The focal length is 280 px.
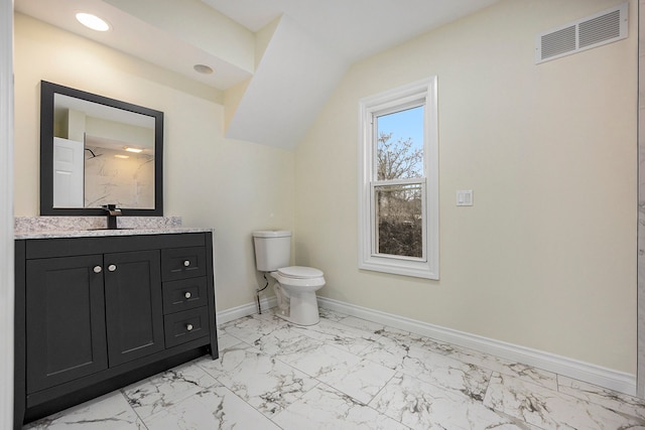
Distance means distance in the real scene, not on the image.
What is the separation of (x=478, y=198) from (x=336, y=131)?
150 cm

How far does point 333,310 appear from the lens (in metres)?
2.90

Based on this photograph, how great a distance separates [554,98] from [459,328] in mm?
1691

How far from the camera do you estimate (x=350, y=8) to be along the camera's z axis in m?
2.02

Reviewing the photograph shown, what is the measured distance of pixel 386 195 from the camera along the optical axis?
103 inches

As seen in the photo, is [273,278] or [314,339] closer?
[314,339]

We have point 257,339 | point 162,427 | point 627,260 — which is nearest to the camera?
point 162,427

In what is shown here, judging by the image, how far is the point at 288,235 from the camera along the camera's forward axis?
288 centimetres

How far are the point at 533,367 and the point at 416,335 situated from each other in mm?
769

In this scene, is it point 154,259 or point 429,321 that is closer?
point 154,259

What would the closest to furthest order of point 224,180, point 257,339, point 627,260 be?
point 627,260, point 257,339, point 224,180

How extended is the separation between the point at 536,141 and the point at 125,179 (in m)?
2.82

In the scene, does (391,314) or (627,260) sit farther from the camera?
(391,314)

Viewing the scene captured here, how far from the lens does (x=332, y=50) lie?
2.53 metres

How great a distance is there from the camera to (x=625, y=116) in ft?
5.07

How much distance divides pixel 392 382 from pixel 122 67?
9.16ft

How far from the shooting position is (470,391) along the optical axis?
1.57 metres

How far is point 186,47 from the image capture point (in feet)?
6.43

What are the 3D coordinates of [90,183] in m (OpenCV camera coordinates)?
(-1.54, -0.21, 1.85)

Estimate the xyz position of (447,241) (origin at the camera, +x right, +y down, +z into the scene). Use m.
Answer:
(0.98, 0.20, 2.18)

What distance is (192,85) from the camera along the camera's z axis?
7.89 feet

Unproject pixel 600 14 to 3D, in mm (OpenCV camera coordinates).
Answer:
(1605, -1159, 1616)

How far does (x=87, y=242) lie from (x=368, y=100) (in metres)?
2.36
